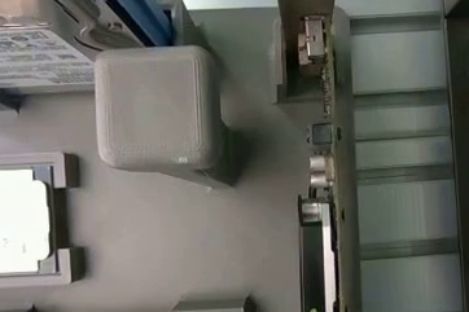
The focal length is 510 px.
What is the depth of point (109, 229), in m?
0.26
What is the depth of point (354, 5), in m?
0.27
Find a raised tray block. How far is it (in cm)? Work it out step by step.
Position in the image: (161, 110)
Opposite edges: (97, 123), (221, 114)
Span in pixels = √((221 − 97)² + (123 − 114)²) = 124 px
Physical span ≈ 3.0 cm
Distance from the camera = focal length × physical span ÷ span in pixels = 510 × 3.0 ÷ 124 = 12.3 cm
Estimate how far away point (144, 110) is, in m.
0.12
